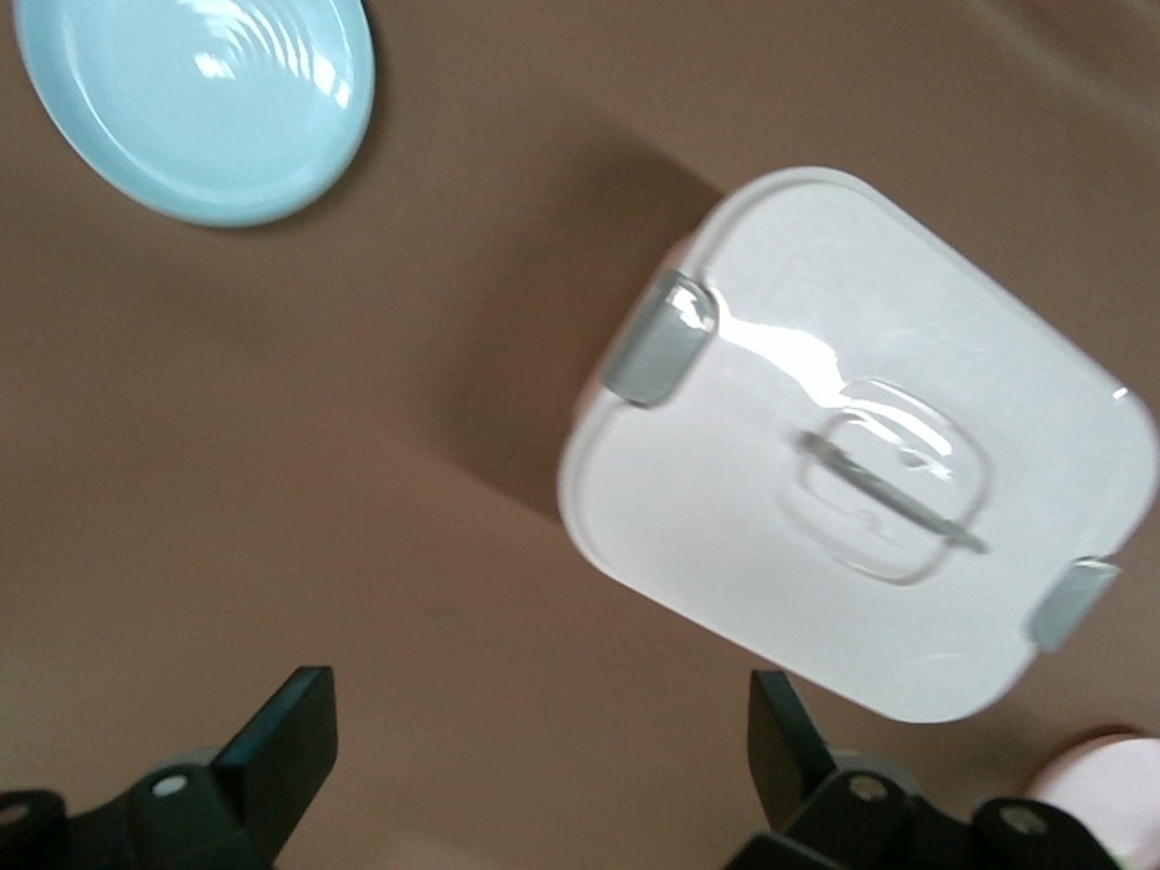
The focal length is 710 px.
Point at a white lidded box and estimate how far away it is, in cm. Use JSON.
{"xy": [869, 452], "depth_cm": 37.4}
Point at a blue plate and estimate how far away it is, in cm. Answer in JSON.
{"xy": [191, 89], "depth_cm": 40.8}
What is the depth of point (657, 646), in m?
0.566
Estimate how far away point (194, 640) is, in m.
0.504
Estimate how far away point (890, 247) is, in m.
0.344
